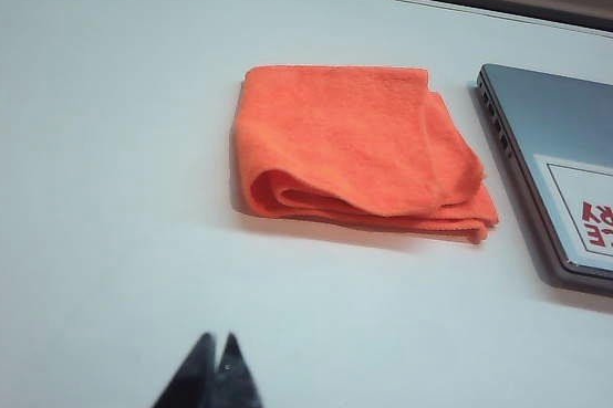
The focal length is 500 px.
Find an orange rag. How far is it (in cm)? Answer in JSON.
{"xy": [343, 145], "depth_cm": 33.3}
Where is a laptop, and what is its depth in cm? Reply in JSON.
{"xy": [550, 121], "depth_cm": 37.5}
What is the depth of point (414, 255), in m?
0.28
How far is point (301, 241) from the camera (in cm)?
27.8
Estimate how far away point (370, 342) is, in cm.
23.4
